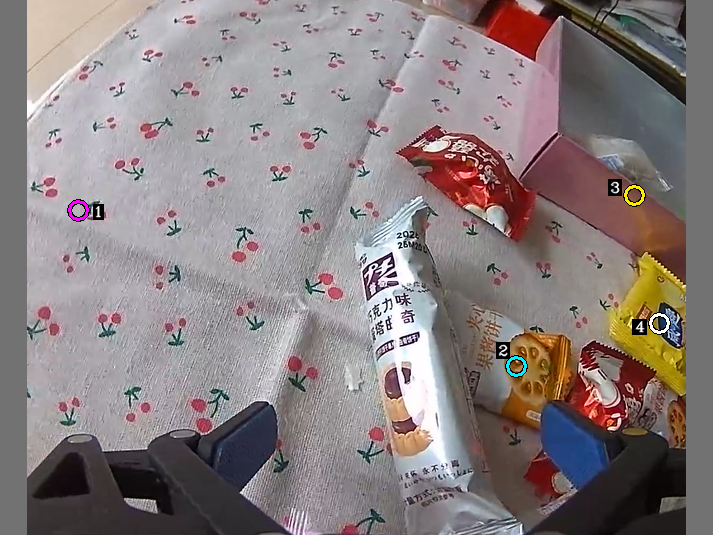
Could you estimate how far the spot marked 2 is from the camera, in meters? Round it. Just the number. 0.20
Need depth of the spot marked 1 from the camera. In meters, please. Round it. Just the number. 0.19
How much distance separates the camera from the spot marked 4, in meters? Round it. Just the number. 0.22
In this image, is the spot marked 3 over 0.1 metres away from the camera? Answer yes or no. Yes
